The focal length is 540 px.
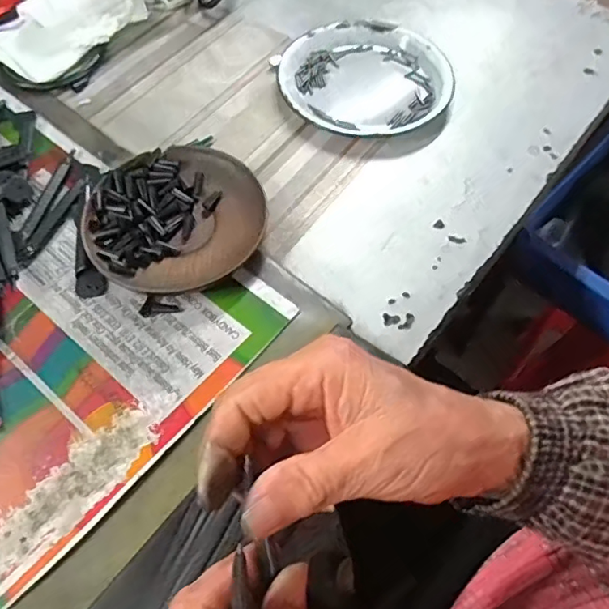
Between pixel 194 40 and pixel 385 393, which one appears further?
pixel 194 40

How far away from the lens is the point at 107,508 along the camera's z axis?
0.884 ft

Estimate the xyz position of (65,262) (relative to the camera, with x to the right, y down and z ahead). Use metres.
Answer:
(-0.153, -0.027, 0.348)

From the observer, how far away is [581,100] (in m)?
0.44

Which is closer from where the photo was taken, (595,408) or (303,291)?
(595,408)

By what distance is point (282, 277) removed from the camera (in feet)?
1.13

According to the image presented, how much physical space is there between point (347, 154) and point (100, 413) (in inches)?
9.69

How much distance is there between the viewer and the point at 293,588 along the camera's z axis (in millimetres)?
208

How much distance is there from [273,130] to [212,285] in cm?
14.8

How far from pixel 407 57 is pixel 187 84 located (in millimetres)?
186

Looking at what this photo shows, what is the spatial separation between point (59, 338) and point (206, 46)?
29.4 centimetres

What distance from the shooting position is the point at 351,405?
21.2 centimetres

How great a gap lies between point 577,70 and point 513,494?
0.39 metres

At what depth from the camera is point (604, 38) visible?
1.608 ft

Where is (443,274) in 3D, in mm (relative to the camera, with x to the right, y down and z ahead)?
(89, -19, 348)

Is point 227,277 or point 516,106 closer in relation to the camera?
point 227,277

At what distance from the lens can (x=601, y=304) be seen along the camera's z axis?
1.515ft

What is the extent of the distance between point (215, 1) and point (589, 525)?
49.8 centimetres

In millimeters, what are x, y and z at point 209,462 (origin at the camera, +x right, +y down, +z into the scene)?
(-36, 60, 207)

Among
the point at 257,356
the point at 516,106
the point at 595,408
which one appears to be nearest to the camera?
the point at 595,408

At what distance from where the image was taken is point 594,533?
0.25 meters

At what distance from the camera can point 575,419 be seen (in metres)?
0.24

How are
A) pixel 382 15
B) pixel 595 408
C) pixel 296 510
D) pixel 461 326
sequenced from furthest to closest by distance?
1. pixel 461 326
2. pixel 382 15
3. pixel 595 408
4. pixel 296 510
